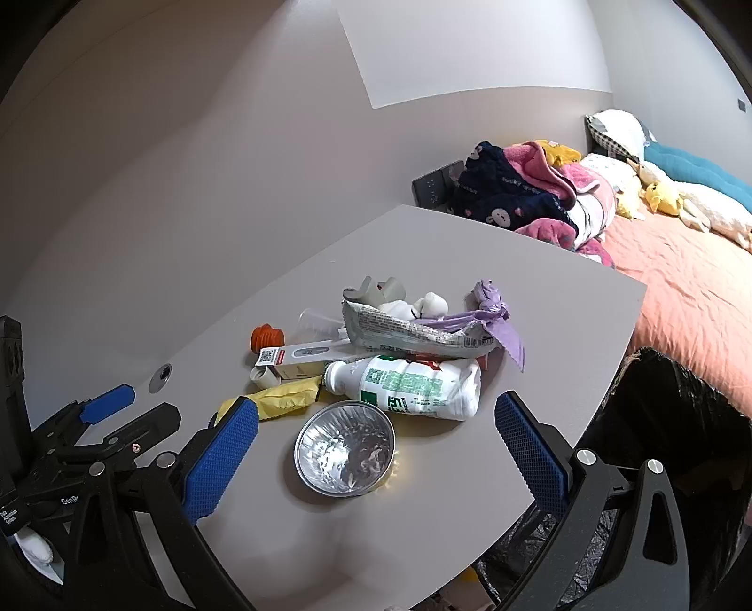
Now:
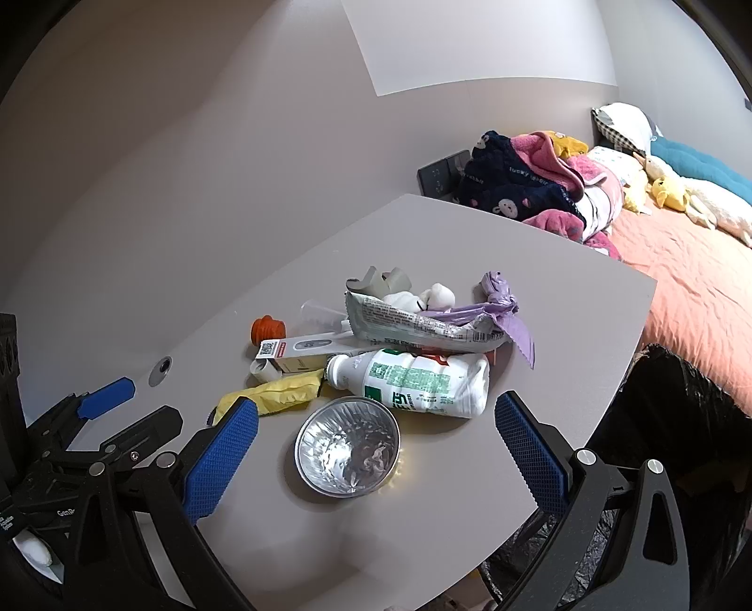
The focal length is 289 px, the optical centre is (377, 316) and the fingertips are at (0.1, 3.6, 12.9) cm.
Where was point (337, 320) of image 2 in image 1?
[334, 328]
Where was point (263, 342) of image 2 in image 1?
[263, 350]
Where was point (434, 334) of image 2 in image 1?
[428, 341]
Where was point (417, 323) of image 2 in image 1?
[411, 330]
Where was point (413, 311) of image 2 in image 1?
[407, 319]
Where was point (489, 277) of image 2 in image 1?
[481, 286]
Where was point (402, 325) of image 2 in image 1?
[397, 332]
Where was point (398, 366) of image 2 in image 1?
[393, 371]
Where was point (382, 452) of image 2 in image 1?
[378, 454]
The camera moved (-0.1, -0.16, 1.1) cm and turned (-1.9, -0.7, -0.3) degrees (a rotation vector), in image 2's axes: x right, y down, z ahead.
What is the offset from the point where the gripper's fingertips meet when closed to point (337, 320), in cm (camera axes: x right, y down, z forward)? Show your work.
In image 1: (334, 328)
Lens distortion: small
Without the rotation = (334, 328) rotated by (1.9, 0.7, 0.3) degrees = (338, 318)
Shift in y = 318 - 320 = -2 px, too small to triangulate
Depth ≈ 30.2 cm
Right of the camera = (x - centre x) · depth / focal length = (337 - 377) · 30.2 / 289 = -4.2 cm
Down from the camera = (y - centre y) · depth / focal length = (320 - 316) · 30.2 / 289 = 0.4 cm
Offset = (right, down, depth) - fingertips = (-4.2, 0.4, 30.2) - (0.1, 3.6, 12.9) = (-4.3, -3.2, 17.3) cm
Between the fingers? no
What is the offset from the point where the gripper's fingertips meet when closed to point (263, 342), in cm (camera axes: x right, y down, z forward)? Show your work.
In image 1: (263, 350)
Lens distortion: small
Without the rotation = (263, 350) rotated by (1.9, 0.7, 0.3) degrees = (267, 340)
Shift in x = 267 - 263 = 4 px, too small to triangulate
Depth ≈ 31.2 cm
Right of the camera ≈ -13.0 cm
Down from the camera ≈ 3.0 cm
Offset = (right, down, depth) - fingertips = (-13.0, 3.0, 31.2) - (0.1, 3.6, 12.9) = (-13.1, -0.6, 18.3) cm
Between the fingers? no
